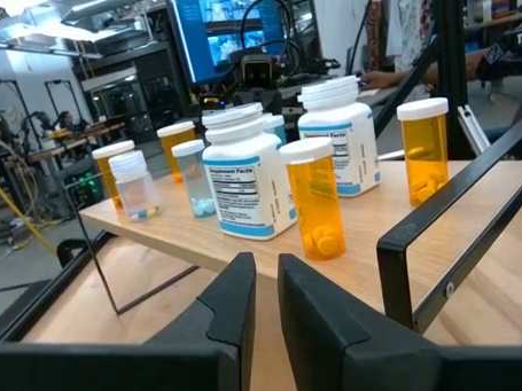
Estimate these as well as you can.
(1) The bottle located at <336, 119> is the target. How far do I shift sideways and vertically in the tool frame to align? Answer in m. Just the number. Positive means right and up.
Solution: (0.065, 0.026)
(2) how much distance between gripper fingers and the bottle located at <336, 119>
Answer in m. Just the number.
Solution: 0.184
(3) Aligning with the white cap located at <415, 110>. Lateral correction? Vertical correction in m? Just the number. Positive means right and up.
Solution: (0.097, 0.037)
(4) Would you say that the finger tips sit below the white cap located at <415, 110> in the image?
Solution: yes
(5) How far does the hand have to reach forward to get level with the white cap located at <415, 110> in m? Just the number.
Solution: 0.123
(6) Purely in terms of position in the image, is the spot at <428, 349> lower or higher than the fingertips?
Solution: lower
